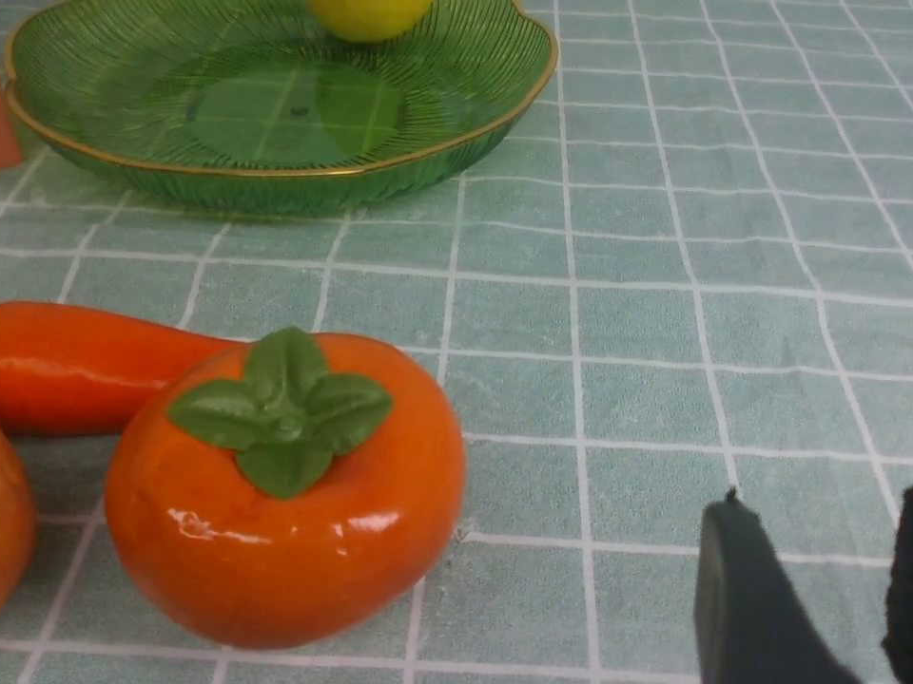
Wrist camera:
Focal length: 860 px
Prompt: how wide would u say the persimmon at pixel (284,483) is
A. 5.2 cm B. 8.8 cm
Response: B

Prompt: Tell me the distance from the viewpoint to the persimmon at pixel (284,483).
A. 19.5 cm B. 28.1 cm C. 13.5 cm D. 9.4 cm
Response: A

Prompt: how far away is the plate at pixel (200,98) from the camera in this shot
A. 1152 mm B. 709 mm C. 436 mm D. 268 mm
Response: C

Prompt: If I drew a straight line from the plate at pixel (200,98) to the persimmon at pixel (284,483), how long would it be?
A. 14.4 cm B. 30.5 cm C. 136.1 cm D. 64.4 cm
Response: B

